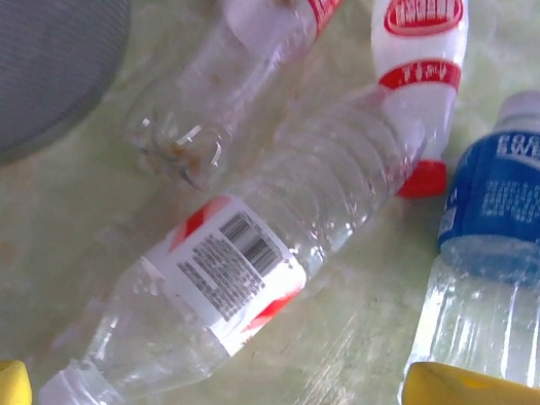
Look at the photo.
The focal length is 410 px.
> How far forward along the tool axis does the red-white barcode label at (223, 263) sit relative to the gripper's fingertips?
Measured along the approach axis, the fingertips are short of the red-white barcode label at (223, 263) by 7.3 centimeters.
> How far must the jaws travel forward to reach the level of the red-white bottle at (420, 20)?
Measured along the approach axis, the fingertips are short of the red-white bottle at (420, 20) by 19.6 centimeters.
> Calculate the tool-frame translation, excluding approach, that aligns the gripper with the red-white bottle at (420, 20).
The sideways and vertical offset from the gripper's axis to the red-white bottle at (420, 20) is 11.7 centimeters right and 6.6 centimeters up.
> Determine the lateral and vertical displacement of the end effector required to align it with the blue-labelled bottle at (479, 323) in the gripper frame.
In the tool frame, pointing the fingers straight at the blue-labelled bottle at (479, 323) calls for a shift of 16.4 centimeters right and 10.0 centimeters down.
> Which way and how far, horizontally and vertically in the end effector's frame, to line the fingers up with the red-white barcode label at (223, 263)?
The sideways and vertical offset from the gripper's axis to the red-white barcode label at (223, 263) is 0.3 centimeters right and 2.3 centimeters down.
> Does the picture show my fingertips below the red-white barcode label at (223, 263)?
Yes.
